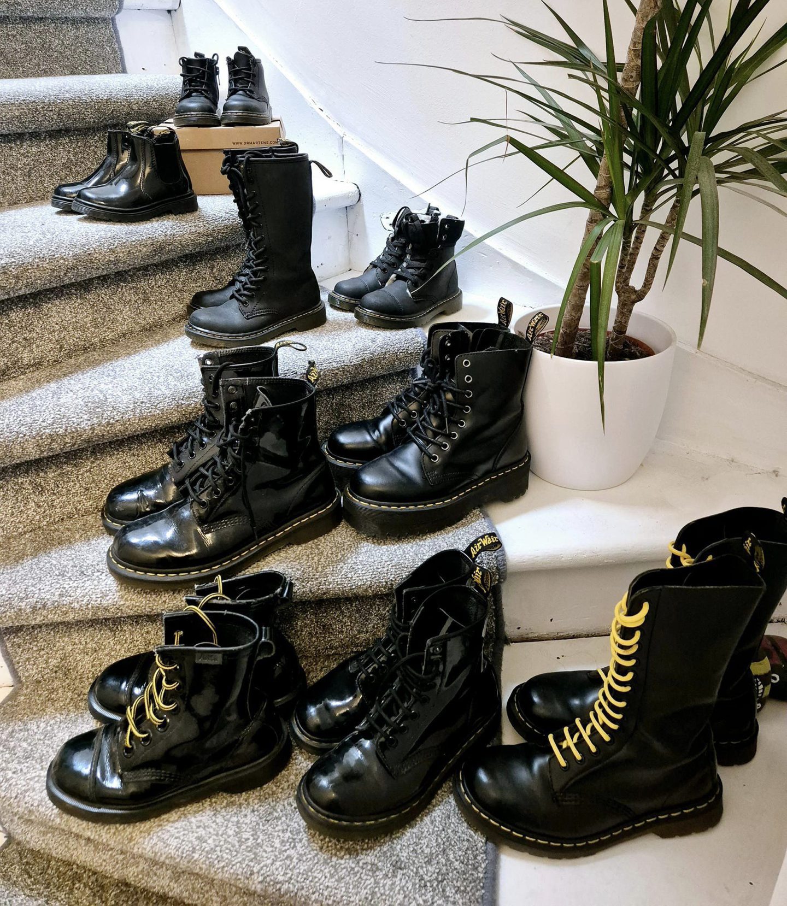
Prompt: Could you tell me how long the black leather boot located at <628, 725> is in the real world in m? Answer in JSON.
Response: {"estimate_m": 0.346}

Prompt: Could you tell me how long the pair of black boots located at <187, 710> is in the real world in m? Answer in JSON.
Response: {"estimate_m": 0.320}

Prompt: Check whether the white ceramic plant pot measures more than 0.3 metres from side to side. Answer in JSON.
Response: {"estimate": false}

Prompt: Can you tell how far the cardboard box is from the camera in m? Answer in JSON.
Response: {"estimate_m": 1.302}

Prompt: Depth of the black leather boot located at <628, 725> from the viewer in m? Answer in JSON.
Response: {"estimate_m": 0.677}

